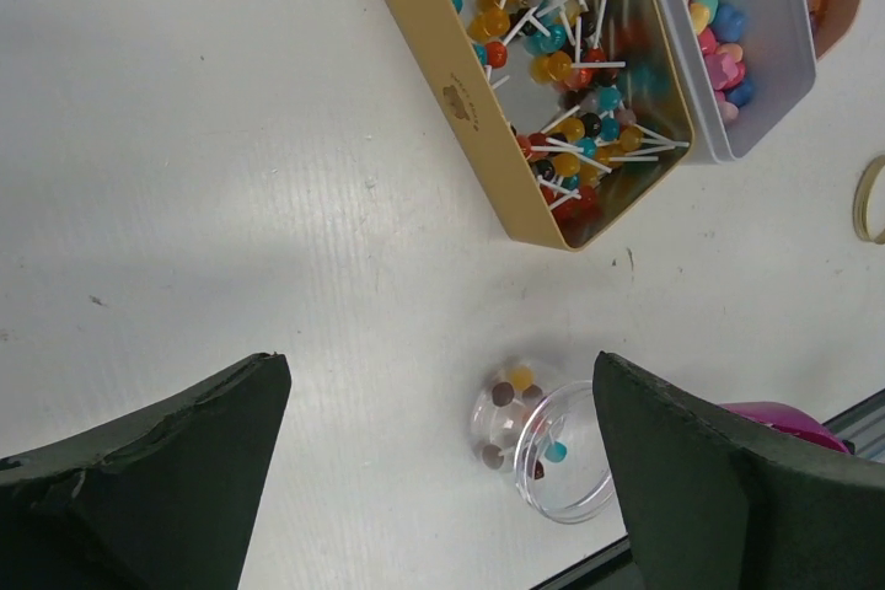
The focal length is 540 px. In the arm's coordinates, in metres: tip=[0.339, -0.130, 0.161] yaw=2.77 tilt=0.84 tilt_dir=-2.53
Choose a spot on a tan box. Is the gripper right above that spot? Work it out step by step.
Tan box: pixel (502, 162)
Going straight down, the gripper lands at: (292, 287)
Offset right in the picture ≈ 0.099 m
Offset up in the picture ≈ 0.061 m
Picture right, in the arm's axes = (cos(yaw), sin(yaw)) = (cos(2.77), sin(2.77)) = (-0.932, 0.363)
Picture up, in the arm's axes = (-sin(yaw), cos(yaw)) = (-0.363, -0.932)
Move = offset right × picture right + offset up × picture up = 0.099 × (-0.932, 0.363) + 0.061 × (-0.363, -0.932) = (-0.114, -0.021) m
Goal = tip + move = (0.339, -0.130) + (-0.114, -0.021) = (0.225, -0.151) m
Length of the move = √((-0.114)² + (-0.021)²) = 0.116 m
Lined up (within 0.02 m)? 0.116 ≥ 0.02, so no
